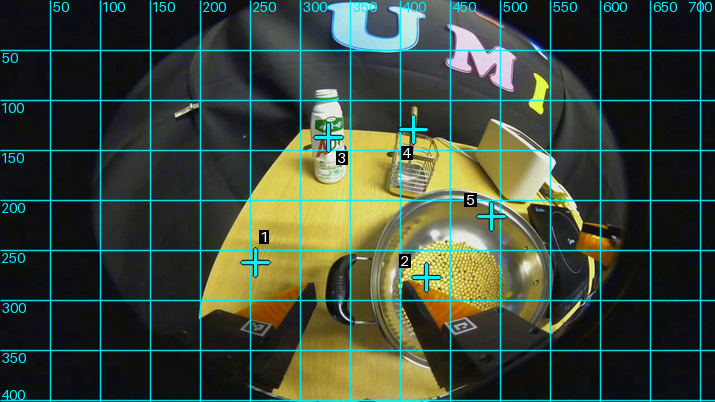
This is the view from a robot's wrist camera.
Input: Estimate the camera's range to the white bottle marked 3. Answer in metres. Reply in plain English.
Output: From the lens, the white bottle marked 3 is about 0.279 m away.
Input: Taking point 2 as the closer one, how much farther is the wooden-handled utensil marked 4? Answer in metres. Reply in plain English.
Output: Along the optical axis, the wooden-handled utensil marked 4 lies beyond point 2 by 0.105 m.
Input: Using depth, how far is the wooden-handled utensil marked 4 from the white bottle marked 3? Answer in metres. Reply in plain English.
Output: distance from the wooden-handled utensil marked 4 to the white bottle marked 3 is roughly 0.173 m
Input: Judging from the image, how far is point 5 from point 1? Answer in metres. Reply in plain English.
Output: The Euclidean distance from point 5 to point 1 measures 0.374 m.
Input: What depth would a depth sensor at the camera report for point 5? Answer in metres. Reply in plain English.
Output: In camera coordinates, point 5 has a depth of 0.234 m.
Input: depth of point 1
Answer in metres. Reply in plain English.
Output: From where the picture was taken, point 1 is about 0.215 m away.
